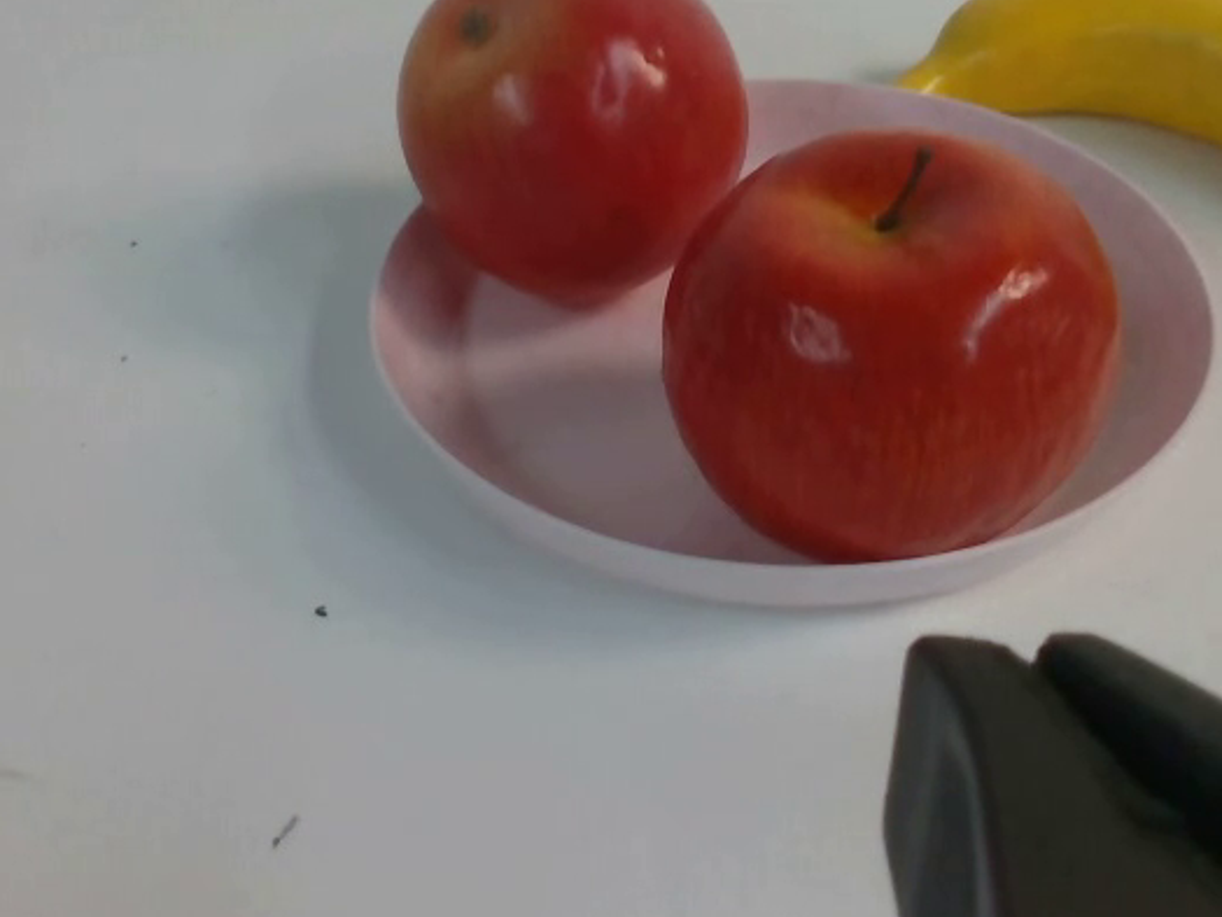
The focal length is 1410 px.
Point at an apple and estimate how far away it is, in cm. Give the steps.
Pixel: (894, 309)
Edges: (663, 345), (1118, 345)
Apparent span = 1118 - 663 = 455 px
Real span ≈ 7.9 cm
Distance = focal length · real span / apparent span = 1410 · 7.9 / 455 = 24.5 cm
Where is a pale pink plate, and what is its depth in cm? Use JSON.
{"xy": [537, 402], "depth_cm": 32.6}
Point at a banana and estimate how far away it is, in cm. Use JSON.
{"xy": [1066, 40], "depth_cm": 38.3}
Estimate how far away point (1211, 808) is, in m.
0.084
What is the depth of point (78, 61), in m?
0.466
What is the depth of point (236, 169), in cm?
41.3
